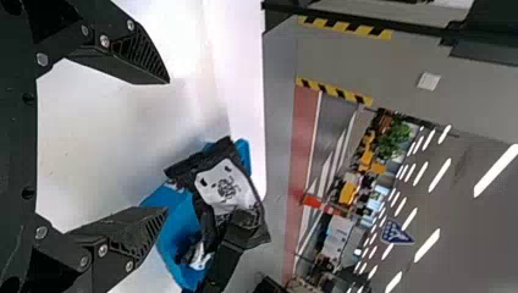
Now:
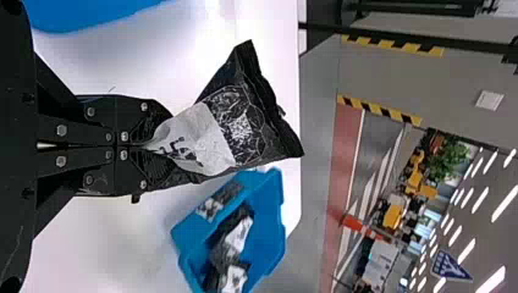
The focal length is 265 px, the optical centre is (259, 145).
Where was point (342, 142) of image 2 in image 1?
[301, 123]
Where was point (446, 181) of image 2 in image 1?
[393, 158]
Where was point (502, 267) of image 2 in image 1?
[438, 229]
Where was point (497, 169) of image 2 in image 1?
[434, 145]
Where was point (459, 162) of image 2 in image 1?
[404, 141]
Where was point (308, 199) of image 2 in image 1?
[270, 180]
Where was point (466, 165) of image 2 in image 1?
[409, 143]
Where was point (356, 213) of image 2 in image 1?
[315, 191]
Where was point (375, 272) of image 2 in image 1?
[333, 246]
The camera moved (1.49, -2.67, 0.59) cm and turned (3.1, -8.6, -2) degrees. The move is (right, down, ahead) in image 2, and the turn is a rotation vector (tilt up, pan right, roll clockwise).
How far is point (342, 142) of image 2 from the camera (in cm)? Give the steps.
In image 1: (301, 123)
Lens distortion: small
With the camera's turn undone = (301, 123) rotated by (-3.1, 8.6, 2) degrees = (343, 139)
Parallax in y = 139 - 142 = -3 px, too small to triangulate
Depth ≈ 337.5 cm
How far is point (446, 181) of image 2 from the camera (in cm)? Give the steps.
In image 1: (393, 158)
Lens distortion: small
With the camera's turn undone = (393, 158) rotated by (-3.1, 8.6, 2) degrees = (447, 180)
Parallax in x = 447 - 446 = 1 px, too small to triangulate
Depth ≈ 933.3 cm
